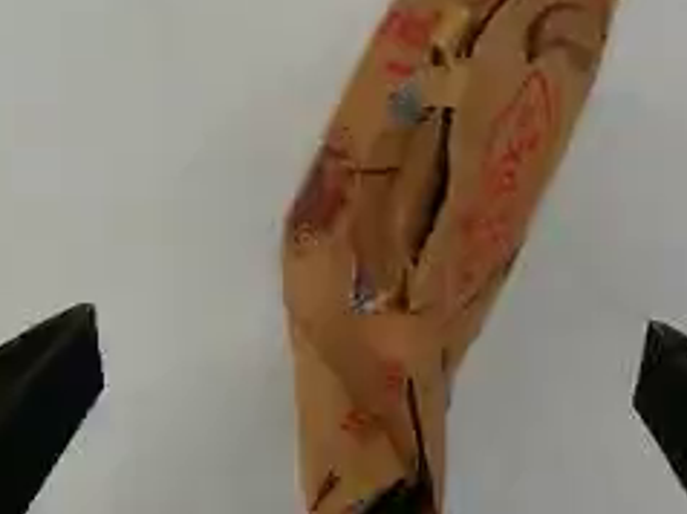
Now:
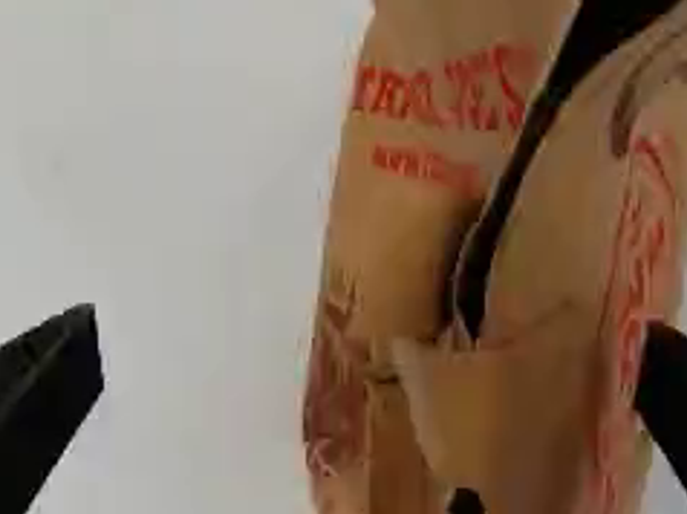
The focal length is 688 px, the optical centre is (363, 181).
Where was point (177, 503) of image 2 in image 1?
[170, 272]
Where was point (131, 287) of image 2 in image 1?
[188, 114]
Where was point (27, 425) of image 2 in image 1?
on the gripper
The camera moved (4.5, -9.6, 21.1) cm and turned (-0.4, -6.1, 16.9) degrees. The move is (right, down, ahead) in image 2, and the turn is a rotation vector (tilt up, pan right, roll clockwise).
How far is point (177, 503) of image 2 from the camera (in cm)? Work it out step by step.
Same point in image 1: (170, 272)
Lens distortion: small
With the camera's turn undone = (170, 272) rotated by (0.4, 6.1, -16.9) degrees = (279, 306)
Disparity in y = 306 − 503 = -197 px
Pixels from centre = 306 − 181 = 125 px
Depth = (focal length × move down − pixels from centre × move ahead) ÷ disparity = (688 × (-9.6) − 125 × 21.1) ÷ (-197) = (-6604.8 − 2637.5) ÷ (-197) = -9242.3 ÷ (-197) = 46.9 cm
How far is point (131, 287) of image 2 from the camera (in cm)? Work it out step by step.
Same point in image 1: (188, 114)
Lens distortion: small
With the camera's turn undone = (188, 114) rotated by (0.4, 6.1, -16.9) degrees = (251, 153)
Disparity in y = 153 − 287 = -134 px
Pixels from centre = 153 − 181 = -28 px
Depth = (focal length × move down − pixels from centre × move ahead) ÷ disparity = (688 × (-9.6) − (-28) × 21.1) ÷ (-134) = (-6604.8 − (-590.8)) ÷ (-134) = -6014 ÷ (-134) = 44.9 cm
